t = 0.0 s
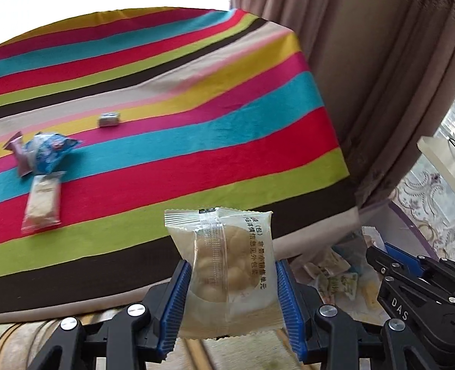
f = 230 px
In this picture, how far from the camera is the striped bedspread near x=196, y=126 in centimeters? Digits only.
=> 36.4
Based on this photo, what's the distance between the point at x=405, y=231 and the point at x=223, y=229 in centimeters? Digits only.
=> 43.4
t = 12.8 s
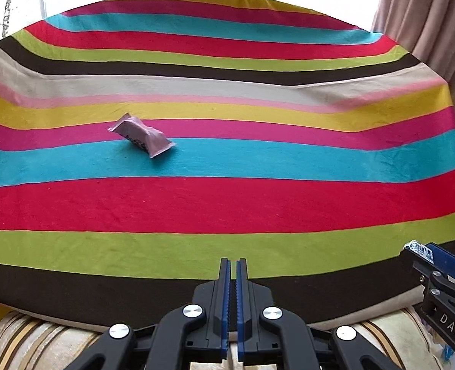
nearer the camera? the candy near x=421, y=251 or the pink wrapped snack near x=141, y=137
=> candy
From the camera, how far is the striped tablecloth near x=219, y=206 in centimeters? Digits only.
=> 23.3
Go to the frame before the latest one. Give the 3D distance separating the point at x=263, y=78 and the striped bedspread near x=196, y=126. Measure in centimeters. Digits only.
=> 14.3
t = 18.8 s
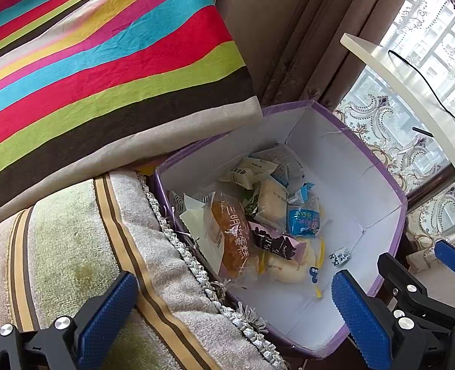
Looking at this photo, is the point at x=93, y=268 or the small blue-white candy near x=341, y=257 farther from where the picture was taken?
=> small blue-white candy near x=341, y=257
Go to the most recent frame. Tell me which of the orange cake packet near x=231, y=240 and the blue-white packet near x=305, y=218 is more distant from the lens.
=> blue-white packet
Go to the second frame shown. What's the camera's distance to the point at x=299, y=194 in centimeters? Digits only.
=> 25.5
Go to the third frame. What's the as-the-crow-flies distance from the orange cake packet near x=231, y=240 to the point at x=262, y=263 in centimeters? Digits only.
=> 6.9
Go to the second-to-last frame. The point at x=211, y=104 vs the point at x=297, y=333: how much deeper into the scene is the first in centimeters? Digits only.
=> 29.1
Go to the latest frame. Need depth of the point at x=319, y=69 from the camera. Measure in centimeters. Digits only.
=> 65.0
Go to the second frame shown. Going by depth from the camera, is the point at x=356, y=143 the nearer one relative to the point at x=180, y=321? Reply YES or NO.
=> NO
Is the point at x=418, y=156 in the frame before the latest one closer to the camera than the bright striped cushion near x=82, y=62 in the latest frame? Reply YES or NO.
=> NO
